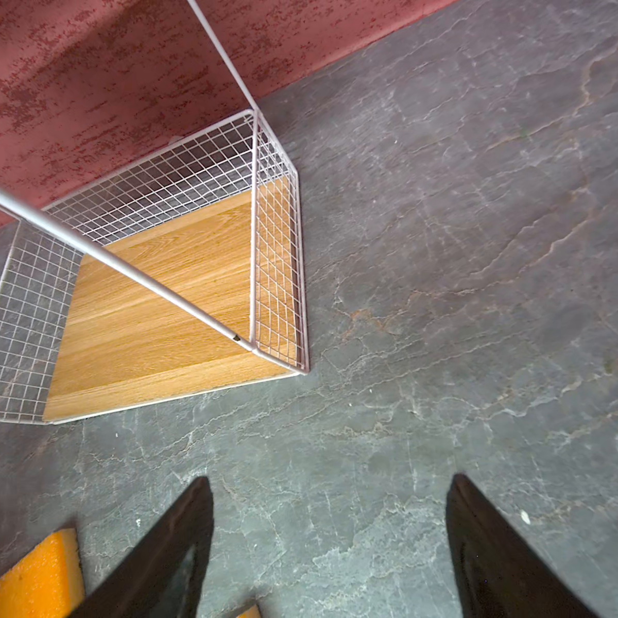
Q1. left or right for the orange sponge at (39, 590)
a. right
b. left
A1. b

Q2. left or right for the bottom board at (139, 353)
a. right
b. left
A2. b

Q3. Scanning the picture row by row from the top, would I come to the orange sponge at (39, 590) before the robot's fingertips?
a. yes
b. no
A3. b

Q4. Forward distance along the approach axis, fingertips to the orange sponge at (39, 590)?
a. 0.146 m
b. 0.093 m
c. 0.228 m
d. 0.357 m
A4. b

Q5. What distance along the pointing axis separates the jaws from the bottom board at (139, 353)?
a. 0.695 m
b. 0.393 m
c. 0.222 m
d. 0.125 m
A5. c

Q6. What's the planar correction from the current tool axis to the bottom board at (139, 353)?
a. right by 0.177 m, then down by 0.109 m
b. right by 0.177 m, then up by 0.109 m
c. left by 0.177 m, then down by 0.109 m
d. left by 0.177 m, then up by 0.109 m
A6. c

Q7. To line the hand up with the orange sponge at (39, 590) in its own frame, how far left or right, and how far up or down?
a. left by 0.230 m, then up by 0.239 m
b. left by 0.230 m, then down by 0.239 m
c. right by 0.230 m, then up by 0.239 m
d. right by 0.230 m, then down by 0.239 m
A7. b

